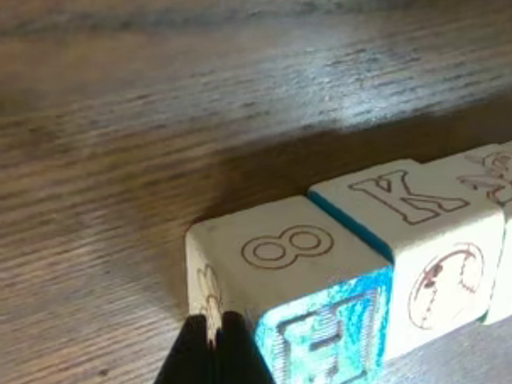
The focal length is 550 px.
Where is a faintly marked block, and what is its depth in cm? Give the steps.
Position in the image: (283, 268)
Edges: (219, 218), (376, 369)
Span in pixels = √((376 − 219)² + (369 − 218)²) = 218 px
Real span ≈ 4.3 cm
Depth = focal length × real span / span in pixels = 550 × 4.3 / 218 = 10.8 cm
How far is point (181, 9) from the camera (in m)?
0.10
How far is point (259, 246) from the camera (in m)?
0.11
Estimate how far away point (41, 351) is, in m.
0.11
